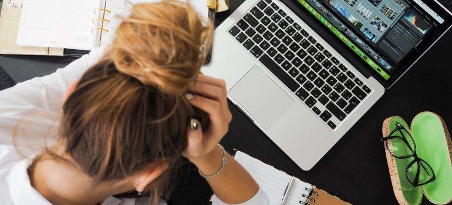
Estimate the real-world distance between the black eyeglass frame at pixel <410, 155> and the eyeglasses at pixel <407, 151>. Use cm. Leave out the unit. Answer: 2.1
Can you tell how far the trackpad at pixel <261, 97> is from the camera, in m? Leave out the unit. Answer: 0.945
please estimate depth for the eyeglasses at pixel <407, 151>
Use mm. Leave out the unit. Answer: 925
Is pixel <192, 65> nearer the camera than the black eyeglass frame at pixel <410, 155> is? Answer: Yes.
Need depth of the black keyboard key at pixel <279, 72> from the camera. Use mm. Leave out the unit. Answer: 950
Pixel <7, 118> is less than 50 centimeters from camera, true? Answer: No.
